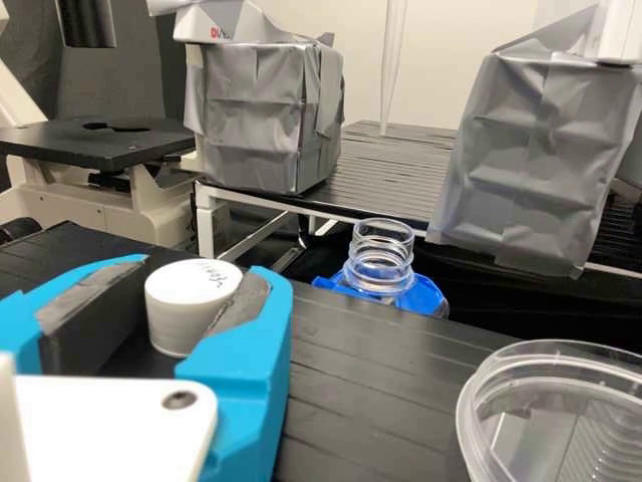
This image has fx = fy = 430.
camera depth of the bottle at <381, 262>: 9.2 inches
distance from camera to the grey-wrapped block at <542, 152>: 9.9 inches
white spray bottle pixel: not in the image
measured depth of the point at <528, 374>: 6.4 inches
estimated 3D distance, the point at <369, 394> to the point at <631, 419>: 3.7 inches
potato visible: nope
